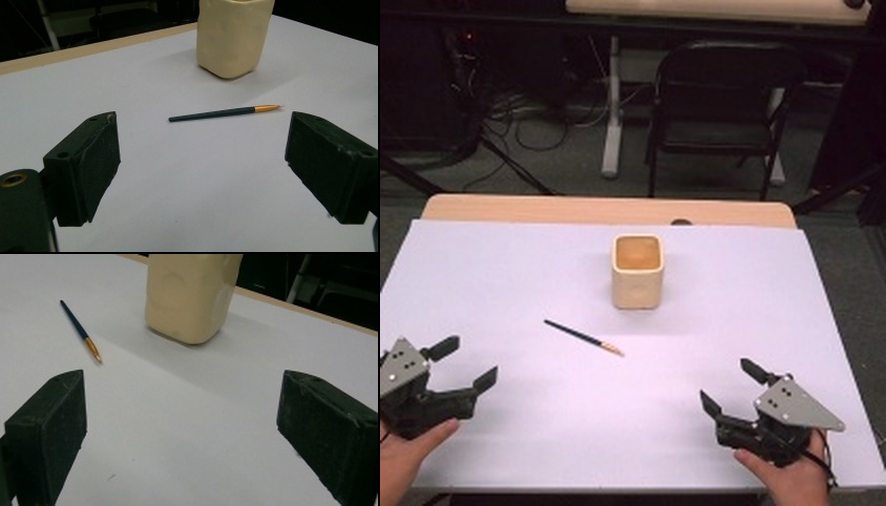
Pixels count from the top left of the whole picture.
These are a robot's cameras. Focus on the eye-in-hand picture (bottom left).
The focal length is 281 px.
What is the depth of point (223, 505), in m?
0.171
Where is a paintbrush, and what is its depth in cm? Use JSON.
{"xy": [80, 331], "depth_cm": 31.0}
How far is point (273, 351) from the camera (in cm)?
32.7
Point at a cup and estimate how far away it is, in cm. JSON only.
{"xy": [193, 280], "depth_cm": 26.7}
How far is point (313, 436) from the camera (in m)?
0.080
